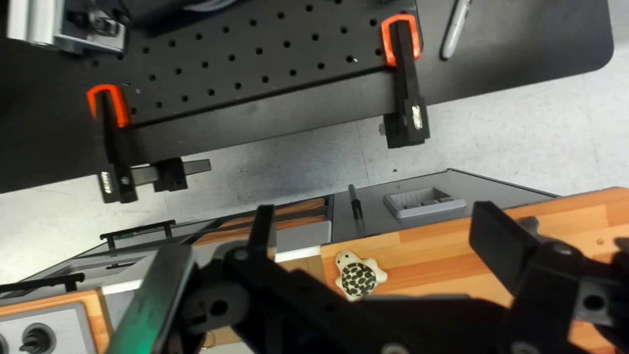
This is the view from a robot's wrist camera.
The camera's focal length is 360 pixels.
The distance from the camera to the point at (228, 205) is 1.13 m.
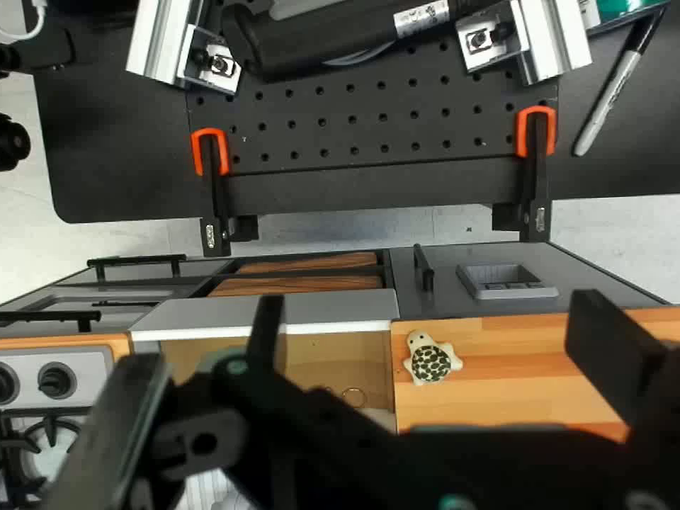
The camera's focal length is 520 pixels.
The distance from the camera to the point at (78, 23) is 0.46 m.
